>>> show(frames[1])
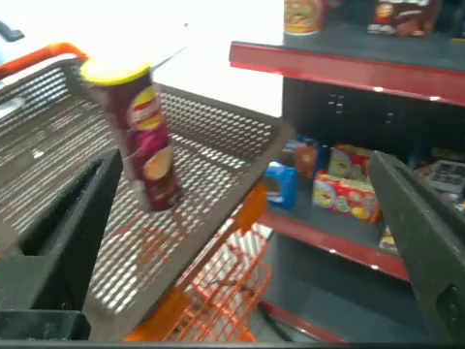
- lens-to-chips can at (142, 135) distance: 0.322 m.
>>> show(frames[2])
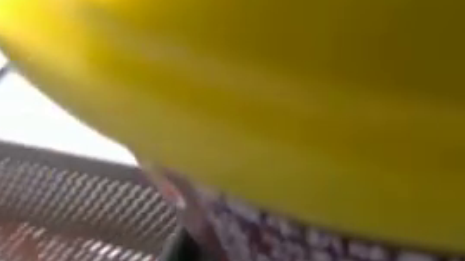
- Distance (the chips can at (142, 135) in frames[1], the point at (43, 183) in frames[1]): 0.244 m.
